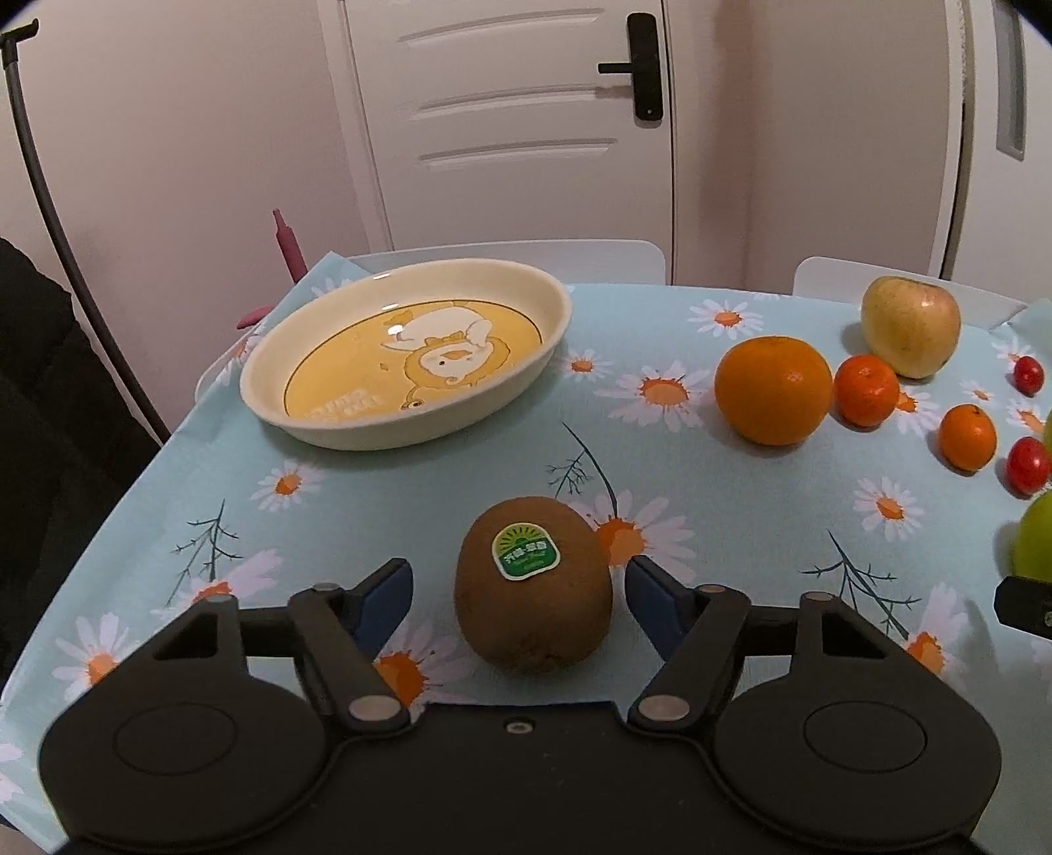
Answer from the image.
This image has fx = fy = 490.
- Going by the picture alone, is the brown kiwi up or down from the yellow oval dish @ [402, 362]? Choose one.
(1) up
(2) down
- 2
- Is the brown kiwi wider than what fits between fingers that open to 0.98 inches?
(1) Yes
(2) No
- 1
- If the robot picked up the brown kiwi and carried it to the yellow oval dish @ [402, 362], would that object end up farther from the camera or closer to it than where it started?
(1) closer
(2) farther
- 2
